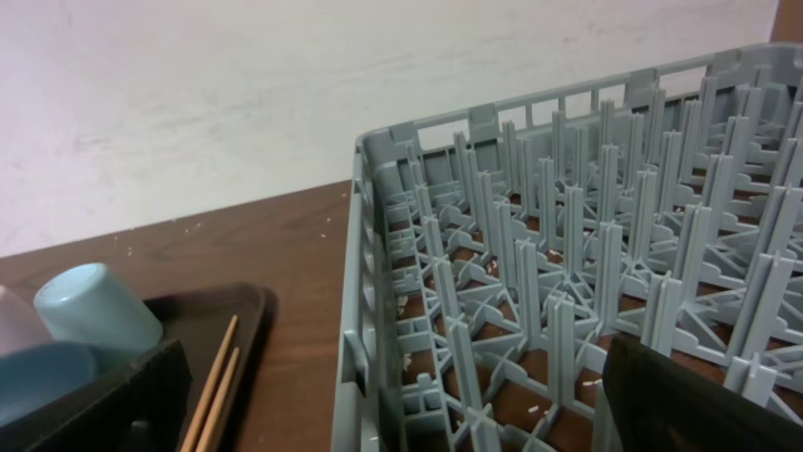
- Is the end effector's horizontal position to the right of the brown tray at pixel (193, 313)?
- Yes
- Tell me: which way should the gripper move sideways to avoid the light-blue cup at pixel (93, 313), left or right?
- Right
